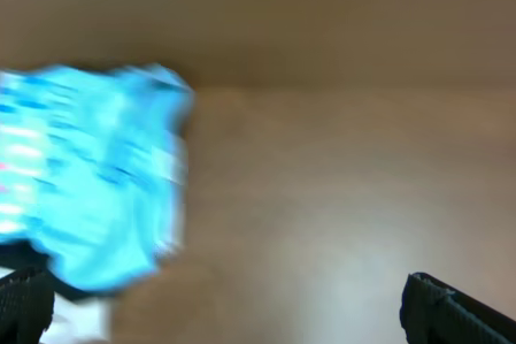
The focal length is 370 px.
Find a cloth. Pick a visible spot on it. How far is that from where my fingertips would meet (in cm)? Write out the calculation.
Where the fingertips would meet: pixel (222, 286), depth ≈ 9.5 cm
Cloth: pixel (66, 181), depth ≈ 36.4 cm
Forward = object depth − fingertip depth = 36.4 − 9.5 = 26.9 cm
Right of the fingertips ≈ -15.6 cm
Down from the fingertips ≈ -0.7 cm
Total distance = √(forward² + right² + down²) = √(26.9² + (-15.6)² + (-0.7)²) = 31.1 cm
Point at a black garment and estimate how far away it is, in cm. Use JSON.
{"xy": [14, 255], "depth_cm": 37.9}
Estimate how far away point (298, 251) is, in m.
0.439
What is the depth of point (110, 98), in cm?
36.9
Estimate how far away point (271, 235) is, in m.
0.450
